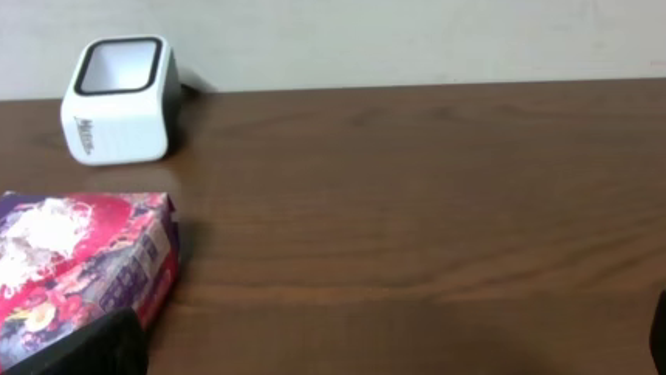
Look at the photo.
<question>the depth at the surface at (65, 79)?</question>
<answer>about 0.627 metres</answer>
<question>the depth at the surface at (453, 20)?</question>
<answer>about 0.554 metres</answer>
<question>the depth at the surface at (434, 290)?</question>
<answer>about 0.323 metres</answer>
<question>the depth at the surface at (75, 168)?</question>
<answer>about 0.496 metres</answer>
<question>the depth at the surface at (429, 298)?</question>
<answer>about 0.318 metres</answer>
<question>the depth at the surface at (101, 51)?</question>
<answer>about 0.513 metres</answer>
